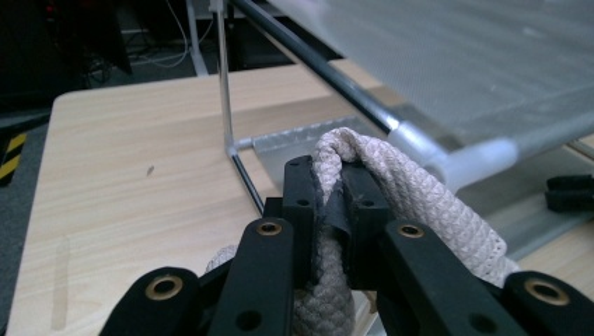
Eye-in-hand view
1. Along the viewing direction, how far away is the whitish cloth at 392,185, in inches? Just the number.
3.8
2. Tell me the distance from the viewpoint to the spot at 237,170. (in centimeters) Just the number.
36.1
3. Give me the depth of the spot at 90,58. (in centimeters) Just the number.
168.4
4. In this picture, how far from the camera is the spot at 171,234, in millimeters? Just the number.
287
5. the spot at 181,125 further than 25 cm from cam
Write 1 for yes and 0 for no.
1
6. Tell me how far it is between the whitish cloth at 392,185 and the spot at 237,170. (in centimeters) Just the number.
28.3
